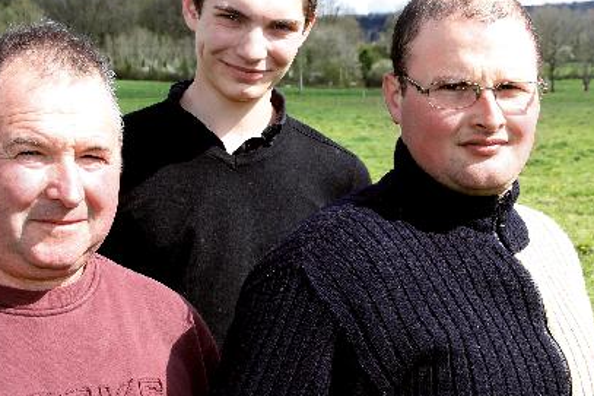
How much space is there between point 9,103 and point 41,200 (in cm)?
25

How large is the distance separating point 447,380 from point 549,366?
0.34 metres

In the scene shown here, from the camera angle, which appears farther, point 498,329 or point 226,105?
point 226,105

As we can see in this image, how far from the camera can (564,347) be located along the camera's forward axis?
244cm

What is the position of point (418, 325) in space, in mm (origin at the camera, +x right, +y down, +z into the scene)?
(307, 322, 2190)

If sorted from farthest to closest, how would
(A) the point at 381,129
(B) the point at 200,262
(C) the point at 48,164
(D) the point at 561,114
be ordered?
(D) the point at 561,114 > (A) the point at 381,129 > (B) the point at 200,262 > (C) the point at 48,164

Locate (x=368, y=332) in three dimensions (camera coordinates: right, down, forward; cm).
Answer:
(18, 33, 215)

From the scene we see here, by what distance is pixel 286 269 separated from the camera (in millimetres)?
2197

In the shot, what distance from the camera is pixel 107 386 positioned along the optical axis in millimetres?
2118

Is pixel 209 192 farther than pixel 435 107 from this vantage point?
Yes

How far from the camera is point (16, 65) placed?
207 cm

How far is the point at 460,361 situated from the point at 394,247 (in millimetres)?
334

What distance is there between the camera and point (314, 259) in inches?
86.9

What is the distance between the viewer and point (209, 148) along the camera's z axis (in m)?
3.22

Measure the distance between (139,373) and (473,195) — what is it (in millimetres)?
1031

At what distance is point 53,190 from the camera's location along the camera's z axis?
2.05 m

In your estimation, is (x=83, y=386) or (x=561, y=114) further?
(x=561, y=114)

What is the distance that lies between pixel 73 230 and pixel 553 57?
266 ft

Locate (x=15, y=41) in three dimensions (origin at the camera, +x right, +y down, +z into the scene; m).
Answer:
(-0.69, -0.39, 2.10)

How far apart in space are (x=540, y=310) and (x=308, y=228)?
0.69m

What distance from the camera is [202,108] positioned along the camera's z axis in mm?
3330

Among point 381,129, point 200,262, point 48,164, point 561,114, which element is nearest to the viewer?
point 48,164

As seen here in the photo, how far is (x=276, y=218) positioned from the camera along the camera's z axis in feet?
10.5
